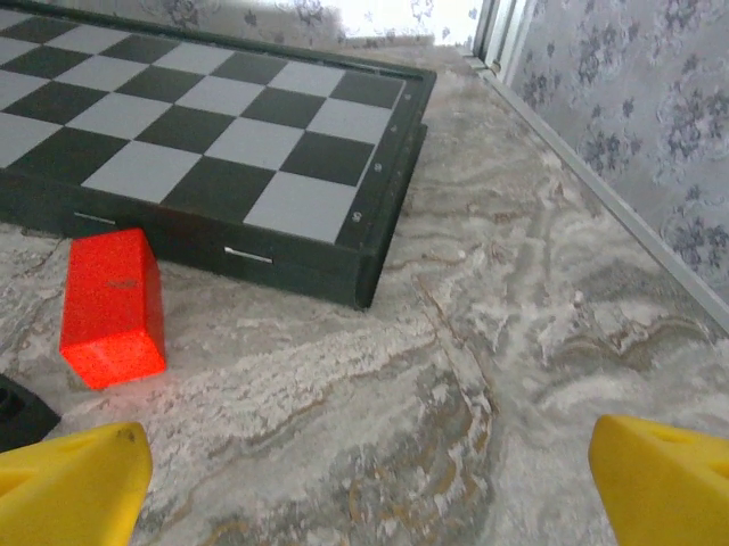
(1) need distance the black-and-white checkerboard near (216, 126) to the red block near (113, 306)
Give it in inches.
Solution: 5 in
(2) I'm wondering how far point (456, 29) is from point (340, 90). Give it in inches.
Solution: 11 in
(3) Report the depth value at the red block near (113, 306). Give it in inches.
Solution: 7 in
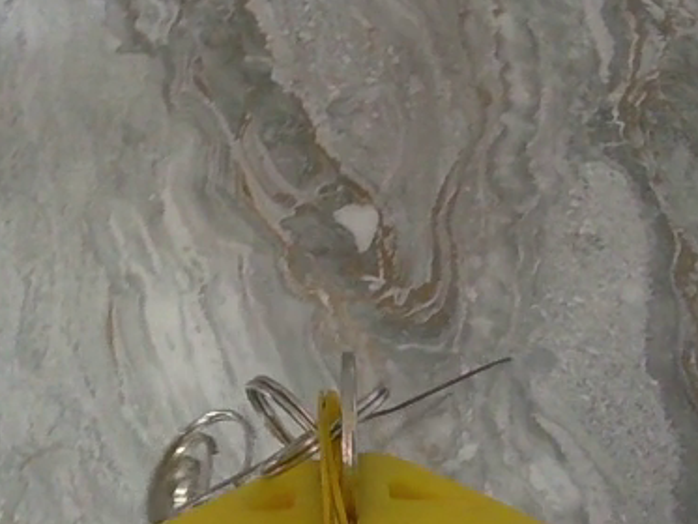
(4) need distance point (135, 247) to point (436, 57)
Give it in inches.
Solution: 7 in
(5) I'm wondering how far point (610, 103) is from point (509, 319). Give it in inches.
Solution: 5 in
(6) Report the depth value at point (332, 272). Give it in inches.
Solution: 12 in
